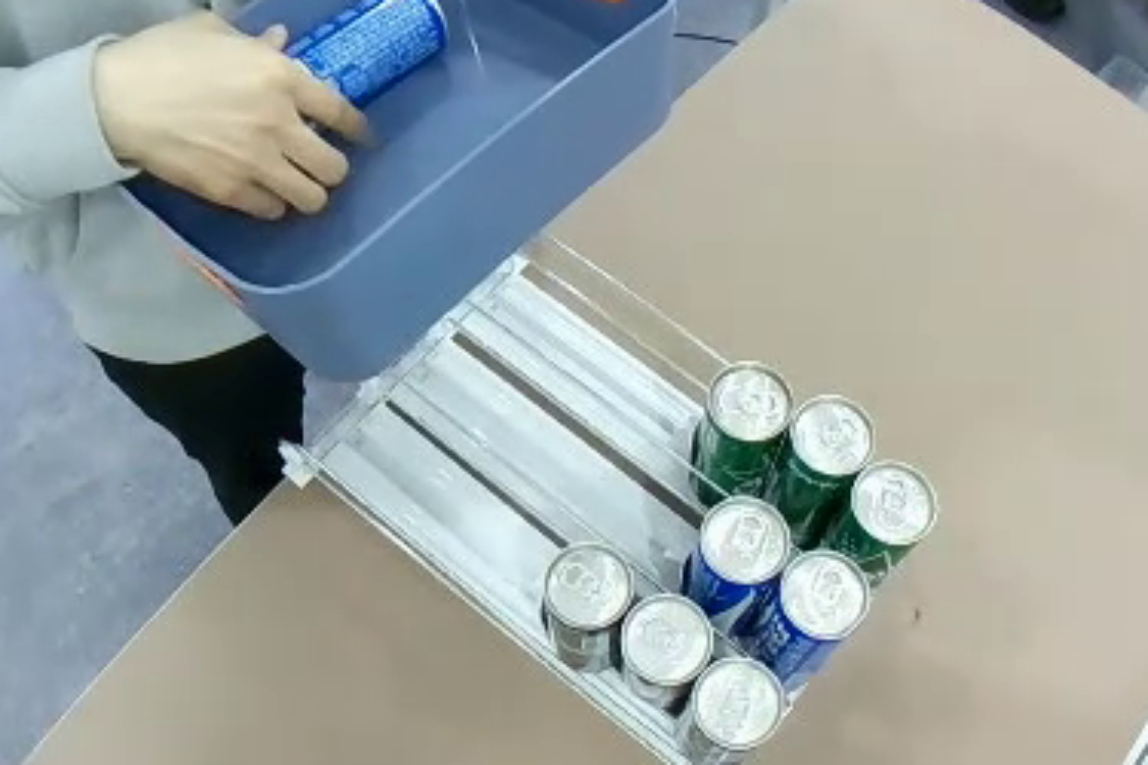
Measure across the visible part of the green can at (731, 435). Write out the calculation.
Physical size ≈ 4.9 cm
Endpoints: (700, 425), (778, 451)
Apparent size = √((778 − 700)² + (451 − 425)²) = 82 px
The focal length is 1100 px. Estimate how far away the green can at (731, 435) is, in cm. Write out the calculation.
Depth = focal length × physical size / apparent size = 1100 × 4.9 / 82 = 65.7 cm
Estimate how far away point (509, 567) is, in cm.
74.8
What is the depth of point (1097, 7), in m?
2.15
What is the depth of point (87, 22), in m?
0.52
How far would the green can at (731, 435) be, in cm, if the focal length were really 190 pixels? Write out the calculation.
Depth = focal length × physical size / apparent size = 190 × 4.9 / 82 = 11.4 cm
